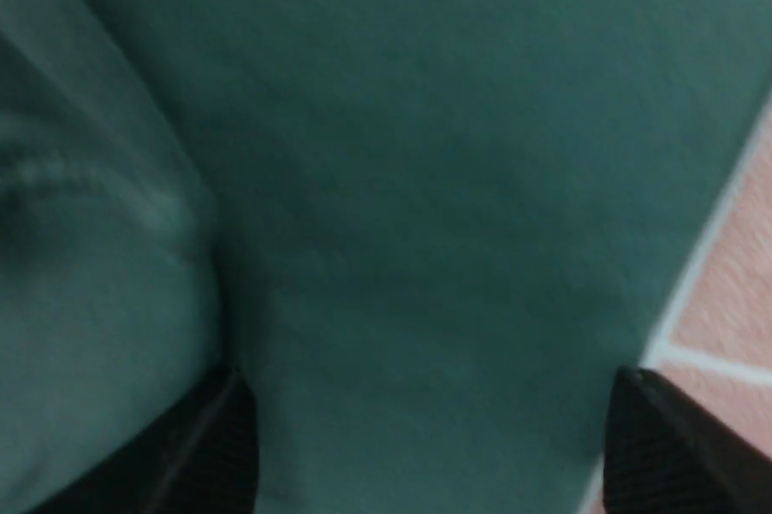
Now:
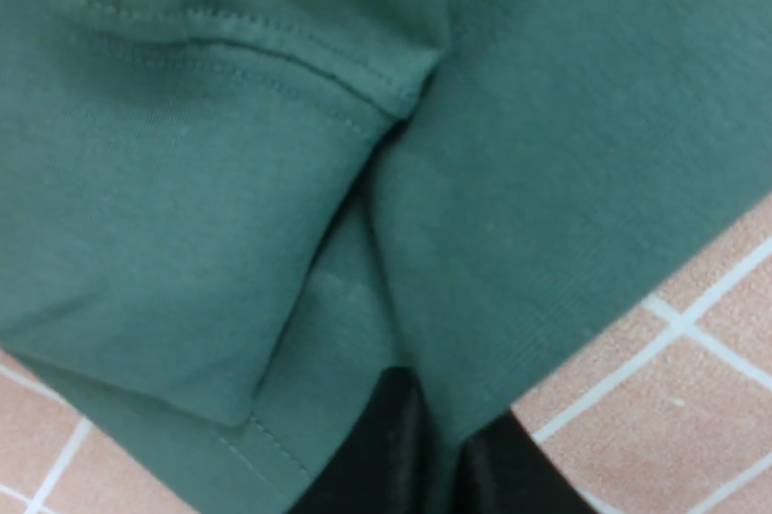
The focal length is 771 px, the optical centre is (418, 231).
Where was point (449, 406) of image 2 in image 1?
on the gripper
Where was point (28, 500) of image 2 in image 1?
out of view
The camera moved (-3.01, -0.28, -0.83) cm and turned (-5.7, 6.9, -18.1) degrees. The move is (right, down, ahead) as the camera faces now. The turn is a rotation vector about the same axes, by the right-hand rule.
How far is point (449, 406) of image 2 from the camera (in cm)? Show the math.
In image 1: it moves with the camera, so can't triangulate
Estimated depth ≈ 10.3 cm
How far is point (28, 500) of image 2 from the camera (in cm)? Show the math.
In image 1: out of view, so can't triangulate
Estimated depth ≈ 18.5 cm
